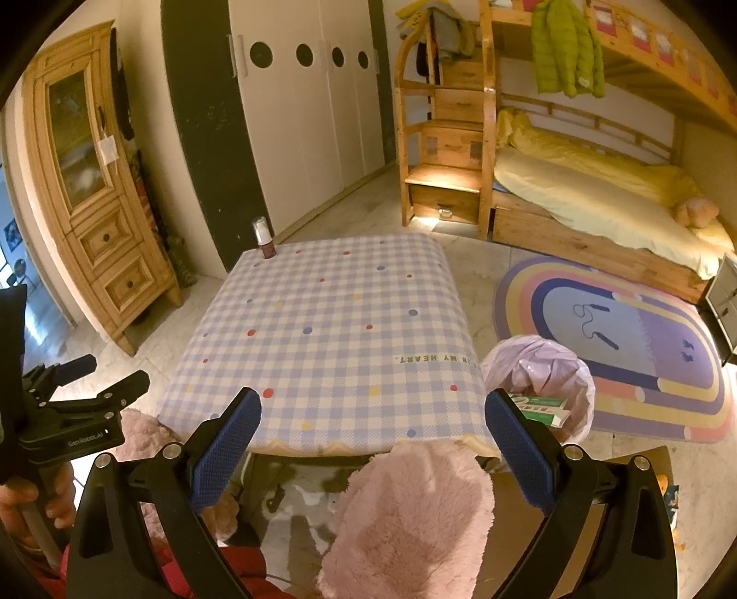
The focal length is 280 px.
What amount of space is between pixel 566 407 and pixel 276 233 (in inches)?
61.45

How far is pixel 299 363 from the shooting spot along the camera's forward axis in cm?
37.9

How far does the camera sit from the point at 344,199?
200.7cm

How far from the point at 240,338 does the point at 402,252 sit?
35.1 cm

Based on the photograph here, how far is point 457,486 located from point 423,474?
0.032 meters

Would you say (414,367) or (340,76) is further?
(340,76)

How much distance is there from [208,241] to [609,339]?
1.812 meters

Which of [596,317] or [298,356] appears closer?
[298,356]

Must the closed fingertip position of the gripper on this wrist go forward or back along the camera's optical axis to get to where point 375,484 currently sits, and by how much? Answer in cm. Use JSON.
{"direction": "forward", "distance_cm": 9.5}

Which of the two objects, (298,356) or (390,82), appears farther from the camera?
(390,82)

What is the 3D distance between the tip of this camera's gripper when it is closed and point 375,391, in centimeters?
21.6

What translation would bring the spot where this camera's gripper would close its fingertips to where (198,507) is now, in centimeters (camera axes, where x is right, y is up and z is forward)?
(-5.0, -1.8, -7.4)

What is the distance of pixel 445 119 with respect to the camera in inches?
63.51

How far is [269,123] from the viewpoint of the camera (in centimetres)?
117.6

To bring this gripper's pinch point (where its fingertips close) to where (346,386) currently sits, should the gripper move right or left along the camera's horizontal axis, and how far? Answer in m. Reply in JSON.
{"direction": "left", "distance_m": 0.033}

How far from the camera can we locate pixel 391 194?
200.3cm

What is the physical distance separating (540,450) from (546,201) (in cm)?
138.1

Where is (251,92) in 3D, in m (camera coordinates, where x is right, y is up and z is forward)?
(-0.592, 1.088, 0.988)

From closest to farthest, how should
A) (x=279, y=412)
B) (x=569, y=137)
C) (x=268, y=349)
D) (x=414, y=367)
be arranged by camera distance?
(x=279, y=412)
(x=414, y=367)
(x=268, y=349)
(x=569, y=137)

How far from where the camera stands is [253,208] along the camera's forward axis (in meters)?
1.308

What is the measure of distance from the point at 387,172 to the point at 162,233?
1.989 metres

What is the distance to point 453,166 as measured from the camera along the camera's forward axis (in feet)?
5.013

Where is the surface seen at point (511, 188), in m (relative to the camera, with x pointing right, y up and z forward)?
(0.657, 0.590, 1.125)

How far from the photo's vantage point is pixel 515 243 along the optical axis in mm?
1313

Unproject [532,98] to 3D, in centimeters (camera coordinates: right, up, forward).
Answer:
(139.9, 187.6, 163.3)

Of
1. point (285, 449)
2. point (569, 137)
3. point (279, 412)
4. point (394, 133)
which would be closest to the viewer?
point (285, 449)

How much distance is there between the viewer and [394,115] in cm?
231.8
